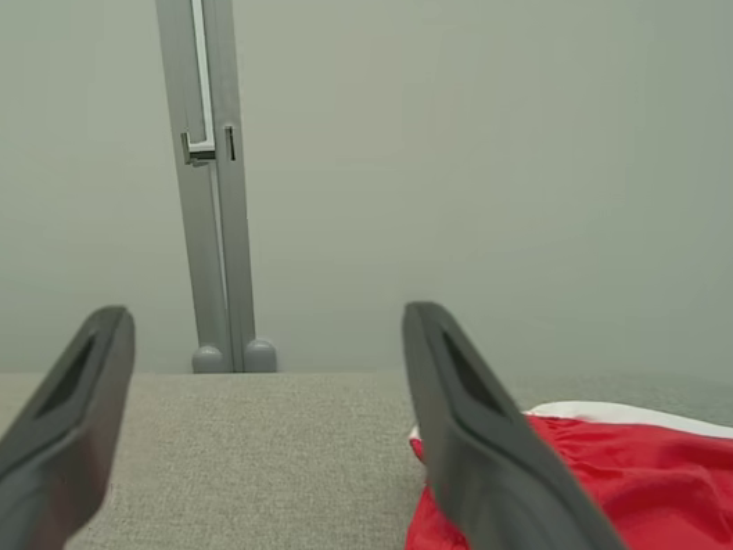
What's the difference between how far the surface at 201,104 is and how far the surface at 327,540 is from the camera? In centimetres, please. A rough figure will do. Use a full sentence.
Behind the surface at 327,540, at a greater camera distance, sits the surface at 201,104, by 22 cm.
